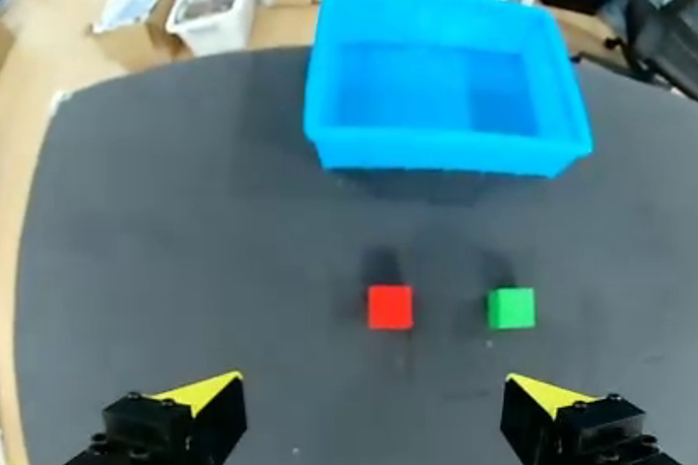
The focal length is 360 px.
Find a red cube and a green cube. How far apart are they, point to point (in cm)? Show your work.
Red cube: at (389, 300), depth ≈ 26.1 cm
Green cube: at (511, 306), depth ≈ 26.1 cm
Offset in the image plane ≈ 9.6 cm
Depth offset = 26.1 - 26.1 = 0.0 cm
Total distance = √(offset in the image plane² + depth offset²) = √(9.6² + 0.0²) = 9.6 cm
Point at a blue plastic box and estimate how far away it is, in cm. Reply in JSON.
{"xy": [428, 80], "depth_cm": 32.9}
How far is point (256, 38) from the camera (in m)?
1.209
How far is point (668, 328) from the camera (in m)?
0.283
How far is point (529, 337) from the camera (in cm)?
28.4
